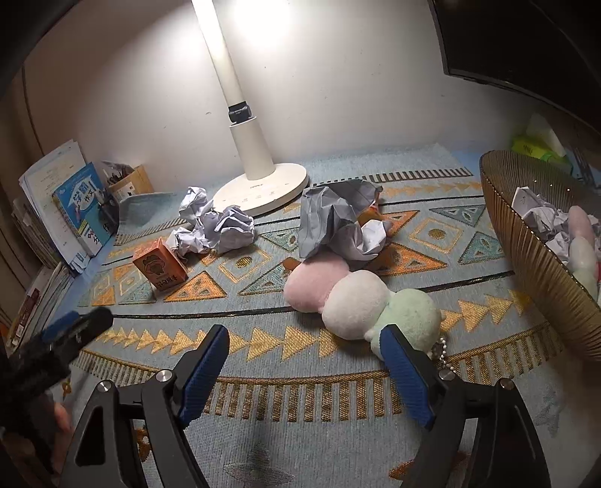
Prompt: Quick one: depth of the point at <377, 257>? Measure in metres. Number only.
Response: 0.198

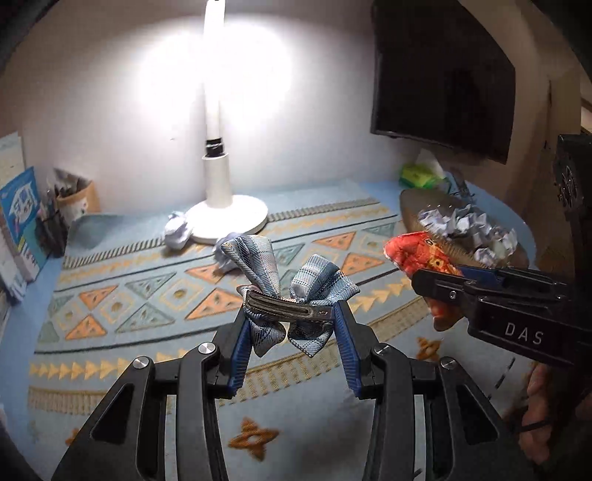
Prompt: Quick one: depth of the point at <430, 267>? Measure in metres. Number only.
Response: 0.147

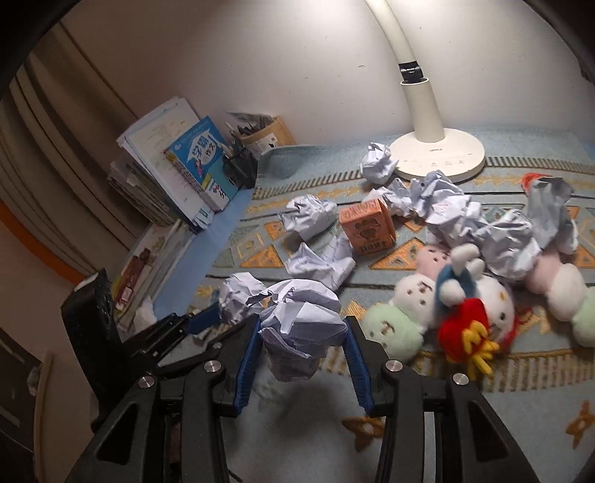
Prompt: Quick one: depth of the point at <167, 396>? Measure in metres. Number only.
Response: 0.061

